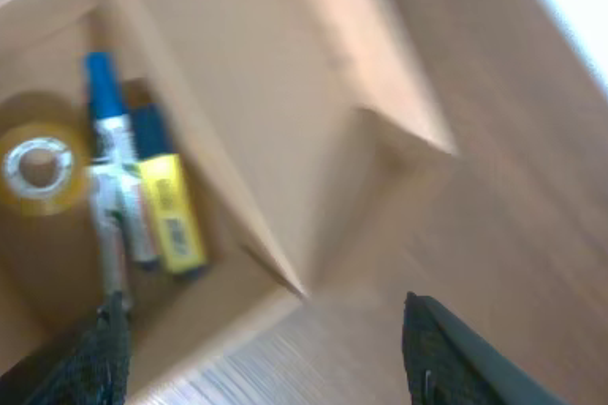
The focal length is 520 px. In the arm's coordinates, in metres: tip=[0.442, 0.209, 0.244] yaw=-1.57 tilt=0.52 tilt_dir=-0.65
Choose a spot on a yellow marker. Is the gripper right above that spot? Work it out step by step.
Yellow marker: pixel (163, 181)
Where the gripper would land: (147, 179)
Error right in the image ~ 0.010 m
Error up in the image ~ -0.002 m
Image right, in the arm's axes = (cos(yaw), sin(yaw)) = (cos(-1.57), sin(-1.57)) = (0.001, -1.000)
Image up, in the arm's axes = (-sin(yaw), cos(yaw)) = (1.000, 0.001)
Move = error right * image right + error up * image up = 0.010 * (0.001, -1.000) + (-0.002) * (1.000, 0.001) = (-0.002, -0.010) m
New position = tip + move = (0.442, 0.209) + (-0.002, -0.010) = (0.440, 0.199) m
Length of the move = sqrt((-0.002)**2 + (-0.010)**2) = 0.010 m
Lined up (within 0.02 m)? 0.010 < 0.02, so yes
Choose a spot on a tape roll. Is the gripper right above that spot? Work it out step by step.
Tape roll: pixel (40, 160)
Where the gripper would land: (147, 179)
Error right in the image ~ -0.063 m
Error up in the image ~ 0.011 m
Image right, in the arm's axes = (cos(yaw), sin(yaw)) = (cos(-1.57), sin(-1.57)) = (0.001, -1.000)
Image up, in the arm's axes = (-sin(yaw), cos(yaw)) = (1.000, 0.001)
Move = error right * image right + error up * image up = -0.063 * (0.001, -1.000) + 0.011 * (1.000, 0.001) = (0.011, 0.063) m
New position = tip + move = (0.442, 0.209) + (0.011, 0.063) = (0.453, 0.272) m
Length of the move = sqrt(0.011**2 + 0.063**2) = 0.064 m
Lined up (within 0.02 m)? 0.064 >= 0.02, so no
